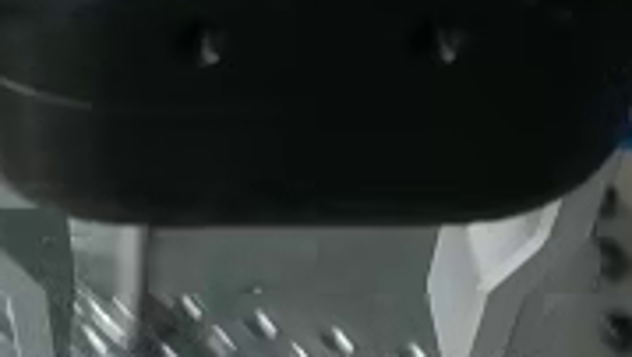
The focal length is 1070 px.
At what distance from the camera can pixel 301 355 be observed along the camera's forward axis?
268 millimetres

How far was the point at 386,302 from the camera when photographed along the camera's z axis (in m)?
0.290

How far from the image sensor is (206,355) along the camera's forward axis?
0.262 metres

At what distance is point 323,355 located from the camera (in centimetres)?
26.9

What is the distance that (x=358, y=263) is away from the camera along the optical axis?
301 millimetres

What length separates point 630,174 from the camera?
1.180ft

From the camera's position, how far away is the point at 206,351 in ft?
0.863

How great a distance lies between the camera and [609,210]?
0.341 m

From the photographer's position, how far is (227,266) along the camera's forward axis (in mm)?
291
